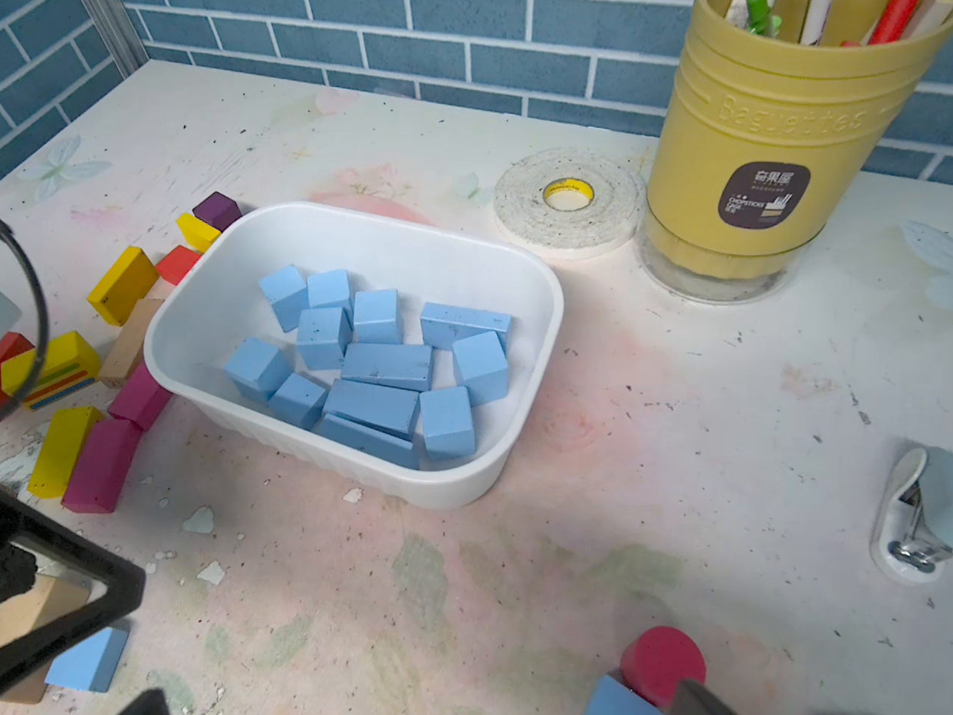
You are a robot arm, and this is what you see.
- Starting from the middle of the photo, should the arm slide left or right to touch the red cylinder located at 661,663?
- Right.
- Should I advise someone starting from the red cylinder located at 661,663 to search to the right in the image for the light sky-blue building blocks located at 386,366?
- No.
